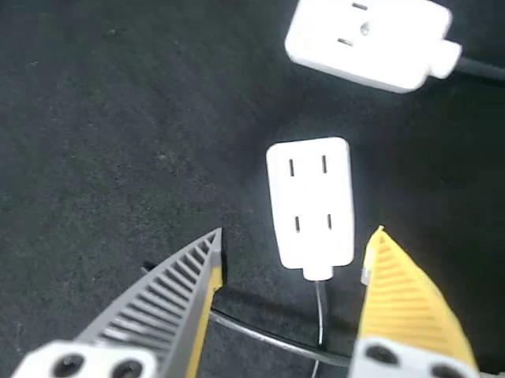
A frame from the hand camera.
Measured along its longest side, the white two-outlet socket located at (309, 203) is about 4.8 centimeters.
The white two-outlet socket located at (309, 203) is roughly 2.8 centimeters across.
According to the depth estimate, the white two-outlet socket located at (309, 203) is 12.4 centimeters from the camera.
